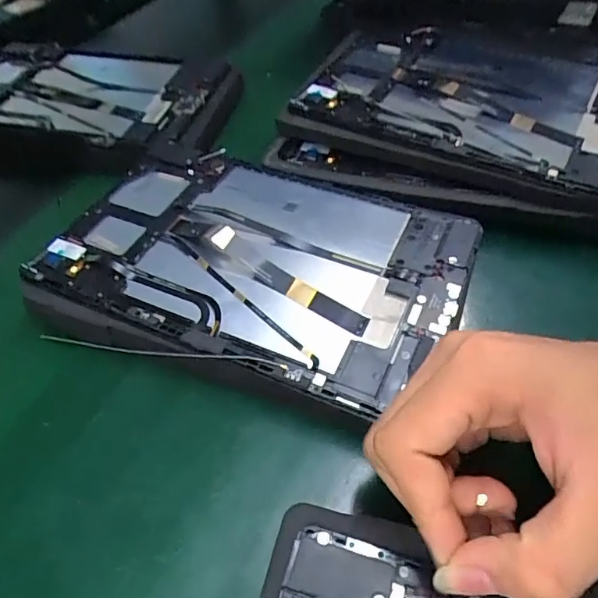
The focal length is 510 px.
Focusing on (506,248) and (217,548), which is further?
(506,248)

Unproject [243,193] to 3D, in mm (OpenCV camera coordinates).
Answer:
(-37, -70, 342)

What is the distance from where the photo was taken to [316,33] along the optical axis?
495 millimetres

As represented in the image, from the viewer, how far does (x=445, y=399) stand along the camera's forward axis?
0.178 metres

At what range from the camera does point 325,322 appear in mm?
276

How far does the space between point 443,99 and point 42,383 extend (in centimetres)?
32.8

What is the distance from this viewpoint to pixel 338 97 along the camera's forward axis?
0.384m

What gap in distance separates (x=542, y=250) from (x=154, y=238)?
0.814 ft

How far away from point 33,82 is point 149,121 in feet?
0.448

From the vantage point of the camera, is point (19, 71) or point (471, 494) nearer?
point (471, 494)

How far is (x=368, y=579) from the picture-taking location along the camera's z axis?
194 millimetres

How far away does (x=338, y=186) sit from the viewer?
34.8 centimetres

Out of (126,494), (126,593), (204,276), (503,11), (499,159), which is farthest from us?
(503,11)

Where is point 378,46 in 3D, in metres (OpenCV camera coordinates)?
(0.066, -0.209, 0.422)

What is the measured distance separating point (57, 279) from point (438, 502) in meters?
0.239

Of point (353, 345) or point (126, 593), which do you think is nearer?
point (126, 593)

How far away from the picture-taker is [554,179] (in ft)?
1.043

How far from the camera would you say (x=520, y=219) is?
328 mm

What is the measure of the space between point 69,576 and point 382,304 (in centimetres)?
19.6

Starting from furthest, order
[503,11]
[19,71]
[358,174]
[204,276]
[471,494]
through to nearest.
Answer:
[19,71] > [503,11] > [358,174] > [204,276] > [471,494]

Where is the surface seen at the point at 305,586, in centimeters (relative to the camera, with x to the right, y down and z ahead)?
(0.3, 10.9, 19.3)

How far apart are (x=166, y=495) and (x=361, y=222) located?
0.638 feet

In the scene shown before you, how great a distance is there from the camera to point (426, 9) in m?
0.420
